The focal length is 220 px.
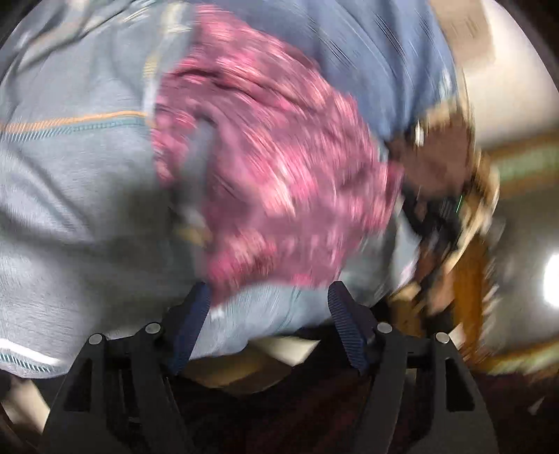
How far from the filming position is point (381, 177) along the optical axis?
0.952 feet

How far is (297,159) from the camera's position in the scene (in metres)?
0.164

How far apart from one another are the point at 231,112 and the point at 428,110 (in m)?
0.706

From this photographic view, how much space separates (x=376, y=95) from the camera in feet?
1.470

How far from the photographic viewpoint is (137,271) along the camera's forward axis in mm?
128

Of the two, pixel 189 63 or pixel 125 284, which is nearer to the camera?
pixel 125 284

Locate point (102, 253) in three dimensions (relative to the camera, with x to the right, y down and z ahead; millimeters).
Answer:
(-118, 14, 113)

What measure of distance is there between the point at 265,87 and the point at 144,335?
257 mm

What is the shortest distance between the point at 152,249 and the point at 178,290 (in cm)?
3.6

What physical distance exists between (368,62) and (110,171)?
1.832ft

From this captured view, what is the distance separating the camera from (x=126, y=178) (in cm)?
12.7

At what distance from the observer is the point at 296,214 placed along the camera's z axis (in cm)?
16.0

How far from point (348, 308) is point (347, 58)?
520mm

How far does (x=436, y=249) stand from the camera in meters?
0.295

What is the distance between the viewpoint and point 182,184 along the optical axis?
149 millimetres

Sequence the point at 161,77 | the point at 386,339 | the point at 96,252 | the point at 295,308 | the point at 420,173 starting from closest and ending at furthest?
the point at 386,339
the point at 96,252
the point at 161,77
the point at 295,308
the point at 420,173

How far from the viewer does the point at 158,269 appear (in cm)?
13.8

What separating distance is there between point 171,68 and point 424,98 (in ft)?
2.288

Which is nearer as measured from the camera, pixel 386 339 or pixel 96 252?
pixel 386 339

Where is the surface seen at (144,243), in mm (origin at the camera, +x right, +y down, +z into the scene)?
(-93, 8, 134)

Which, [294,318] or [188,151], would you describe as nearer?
[188,151]

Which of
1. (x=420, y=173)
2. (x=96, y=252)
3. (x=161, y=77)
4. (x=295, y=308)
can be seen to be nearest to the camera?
(x=96, y=252)

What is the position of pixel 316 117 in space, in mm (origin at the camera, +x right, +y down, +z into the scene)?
(60, -163, 271)
